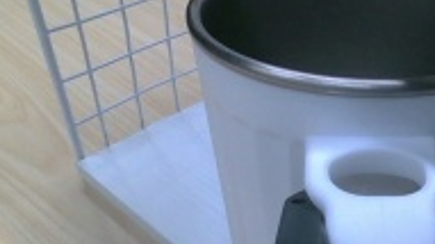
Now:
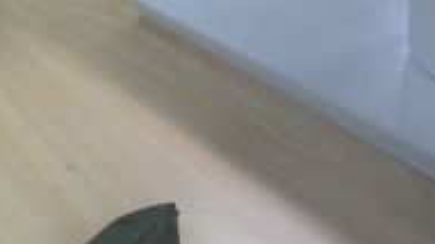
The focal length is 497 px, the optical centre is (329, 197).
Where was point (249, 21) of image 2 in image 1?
[215, 219]
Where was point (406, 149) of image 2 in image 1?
out of view
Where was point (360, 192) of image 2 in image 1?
out of view
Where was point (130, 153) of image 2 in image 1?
out of view
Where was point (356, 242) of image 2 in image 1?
out of view
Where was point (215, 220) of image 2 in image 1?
out of view
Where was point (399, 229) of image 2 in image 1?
out of view
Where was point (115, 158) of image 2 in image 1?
out of view
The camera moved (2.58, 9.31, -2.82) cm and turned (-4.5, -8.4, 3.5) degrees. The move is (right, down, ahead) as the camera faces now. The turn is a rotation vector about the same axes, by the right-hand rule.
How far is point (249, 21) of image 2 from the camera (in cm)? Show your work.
Same point in image 1: (215, 219)
Lens distortion: small
Without the rotation = (215, 219) rotated by (4.5, 8.4, -3.5) degrees = (290, 184)
Parallax in y = 184 - 21 = 163 px
Pixels from centre = 184 - 197 = -13 px
Depth = (focal length · move down - pixels from centre · move ahead) / parallax = (497 · 9.31 - (-13) · (-2.82)) / 163 = (4627.07 - 36.66) / 163 = 4590.41 / 163 = 28.2 cm
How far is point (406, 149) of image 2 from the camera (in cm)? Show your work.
Same point in image 1: out of view, so can't triangulate
Depth by eye ≈ 21.2 cm
